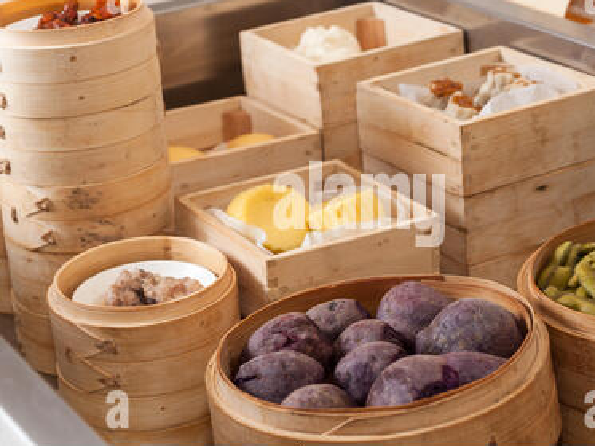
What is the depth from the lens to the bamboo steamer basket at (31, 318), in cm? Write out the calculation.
Edge pixels: (13, 294), (20, 344)
Actual size parallel to the image plane: about 11.4 cm
Apparent size = sqrt((20 - 13)^2 + (344 - 294)^2) = 50 px
Focal length: about 1080 px
Distance = focal length * actual size / apparent size = 1080 * 11.4 / 50 = 246.2 cm
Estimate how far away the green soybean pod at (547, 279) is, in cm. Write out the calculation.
Edge pixels: (555, 266), (538, 287)
Actual size parallel to the image plane: about 5.1 cm
Apparent size = sqrt((555 - 538)^2 + (287 - 266)^2) = 27 px
Distance = focal length * actual size / apparent size = 1080 * 5.1 / 27 = 204.0 cm
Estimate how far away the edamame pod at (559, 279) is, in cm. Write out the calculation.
Edge pixels: (567, 266), (558, 289)
Actual size parallel to the image plane: about 4.5 cm
Apparent size = sqrt((567 - 558)^2 + (289 - 266)^2) = 25 px
Distance = focal length * actual size / apparent size = 1080 * 4.5 / 25 = 194.4 cm
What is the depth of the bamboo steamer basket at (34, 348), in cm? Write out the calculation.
Edge pixels: (15, 327), (54, 376)
Actual size parallel to the image plane: about 14.4 cm
Apparent size = sqrt((54 - 15)^2 + (376 - 327)^2) = 63 px
Distance = focal length * actual size / apparent size = 1080 * 14.4 / 63 = 246.9 cm
